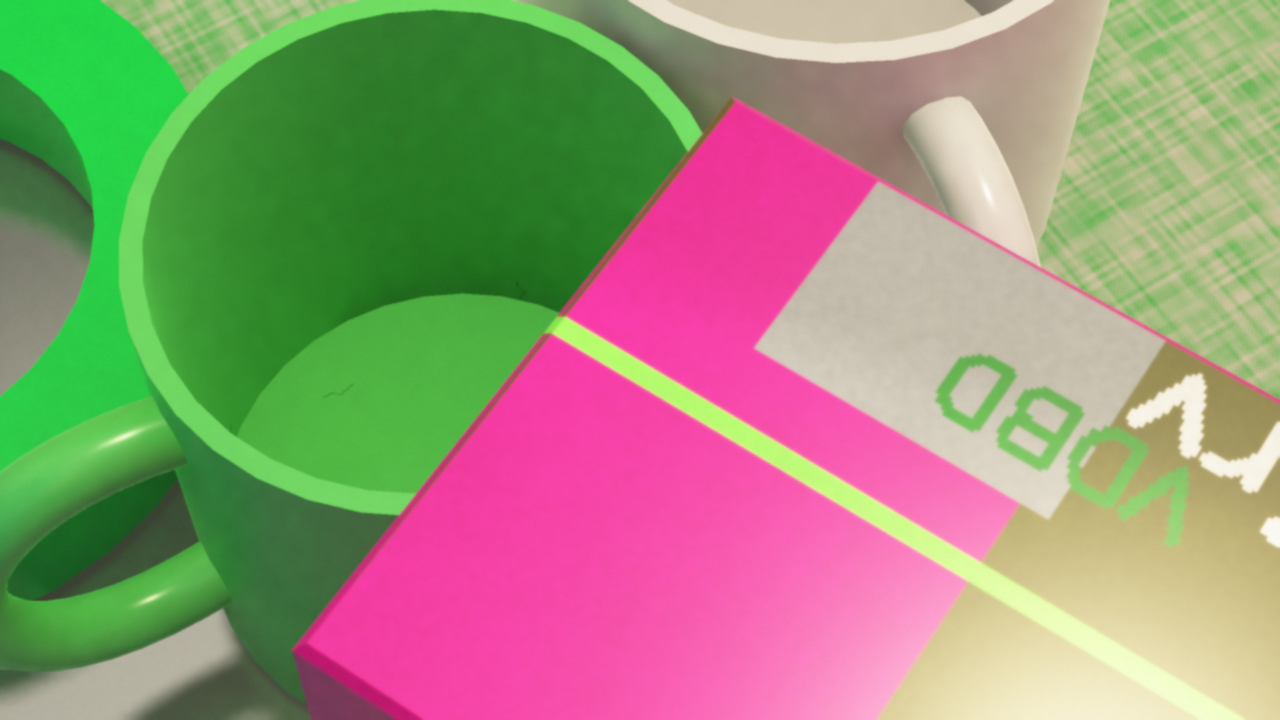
How far off is the mug located at (335, 301) from whoever took this picture (inches)? Format: JSON
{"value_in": 15.7}
From the camera's viewpoint, is pixel (439, 657) closer in than pixel (374, 439)? Format: JSON
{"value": true}
how far away is pixel (1139, 457) from the mug located at (335, 301)
Answer in inches. Format: JSON
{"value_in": 9.2}
Camera-wise, pixel (341, 7) or pixel (949, 397), which is closer? Format: JSON
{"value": "pixel (949, 397)"}
depth of pixel (799, 493)
Answer in inches. Format: JSON
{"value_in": 7.1}
Distance of pixel (878, 497) from camera < 14 inches? Format: JSON
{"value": true}
